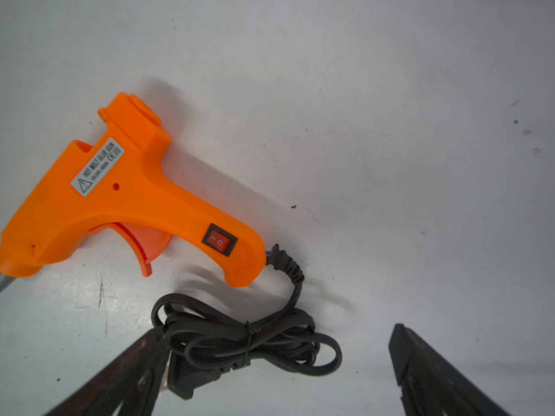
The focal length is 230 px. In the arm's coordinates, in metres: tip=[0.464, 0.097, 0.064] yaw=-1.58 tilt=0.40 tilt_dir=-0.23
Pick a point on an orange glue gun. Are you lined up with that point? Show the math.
Orange glue gun: pixel (119, 200)
Where the gripper would land: (276, 291)
Gap right in the image ≈ -0.075 m
Gap up in the image ≈ 0.051 m
Image right, in the arm's axes = (cos(yaw), sin(yaw)) = (cos(-1.58), sin(-1.58)) = (-0.009, -1.000)
Image up, in the arm's axes = (-sin(yaw), cos(yaw)) = (1.000, -0.009)
Move = gap right * image right + gap up * image up = -0.075 * (-0.009, -1.000) + 0.051 * (1.000, -0.009) = (0.052, 0.075) m
New position = tip + move = (0.464, 0.097) + (0.052, 0.075) = (0.516, 0.172) m
Distance to move = sqrt(0.052^2 + 0.075^2) = 0.091 m
Lined up (within 0.02 m)? 0.091 >= 0.02, so no
